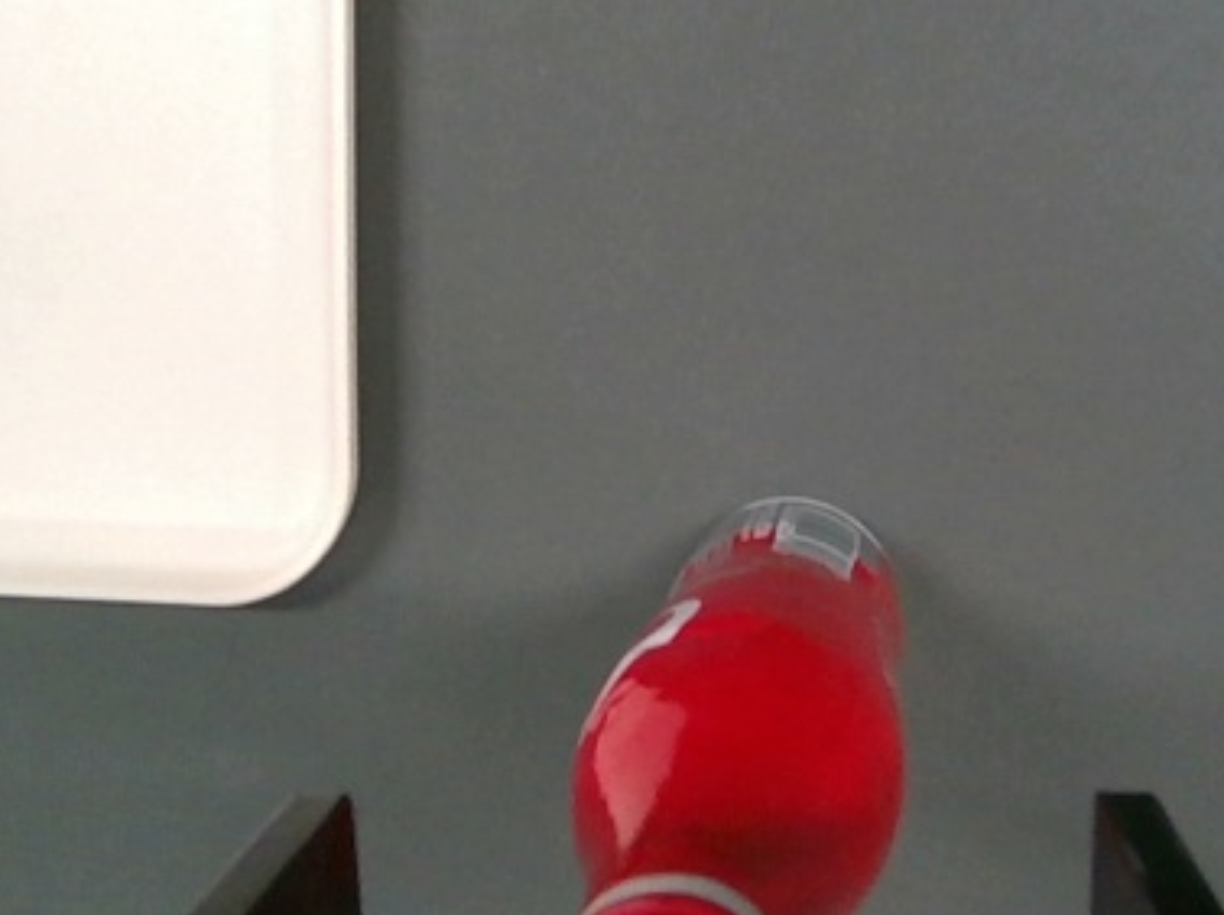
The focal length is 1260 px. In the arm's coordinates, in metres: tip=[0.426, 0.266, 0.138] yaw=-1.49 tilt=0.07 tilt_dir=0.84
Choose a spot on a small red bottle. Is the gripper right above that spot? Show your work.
Small red bottle: pixel (719, 835)
Where the gripper would land: (726, 765)
Offset right in the image ≈ -0.001 m
Offset up in the image ≈ -0.007 m
Image right, in the arm's axes = (cos(yaw), sin(yaw)) = (cos(-1.49), sin(-1.49)) = (0.081, -0.997)
Image up, in the arm's axes = (-sin(yaw), cos(yaw)) = (0.997, 0.081)
Move = offset right × image right + offset up × image up = -0.001 × (0.081, -0.997) + (-0.007) × (0.997, 0.081) = (-0.007, 0.000) m
Goal = tip + move = (0.426, 0.266) + (-0.007, 0.000) = (0.419, 0.266) m
Length of the move = √((-0.007)² + 0.000²) = 0.007 m
Lined up (within 0.02 m)? 0.007 < 0.02, so yes
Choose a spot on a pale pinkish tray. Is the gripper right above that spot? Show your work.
Pale pinkish tray: pixel (131, 95)
Where the gripper would land: (726, 765)
Offset right in the image ≈ -0.152 m
Offset up in the image ≈ 0.116 m
Image right, in the arm's axes = (cos(yaw), sin(yaw)) = (cos(-1.49), sin(-1.49)) = (0.081, -0.997)
Image up, in the arm's axes = (-sin(yaw), cos(yaw)) = (0.997, 0.081)
Move = offset right × image right + offset up × image up = -0.152 × (0.081, -0.997) + 0.116 × (0.997, 0.081) = (0.103, 0.161) m
Goal = tip + move = (0.426, 0.266) + (0.103, 0.161) = (0.529, 0.427) m
Length of the move = √(0.103² + 0.161²) = 0.191 m
Lined up (within 0.02 m)? 0.191 ≥ 0.02, so no
